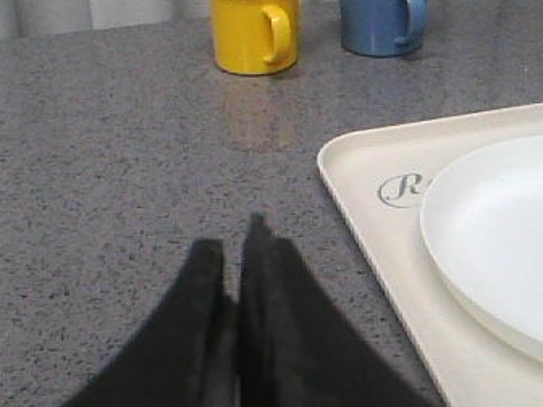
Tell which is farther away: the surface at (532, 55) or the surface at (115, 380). surface at (532, 55)
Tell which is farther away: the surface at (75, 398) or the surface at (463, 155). surface at (463, 155)
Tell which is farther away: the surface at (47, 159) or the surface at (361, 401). surface at (47, 159)
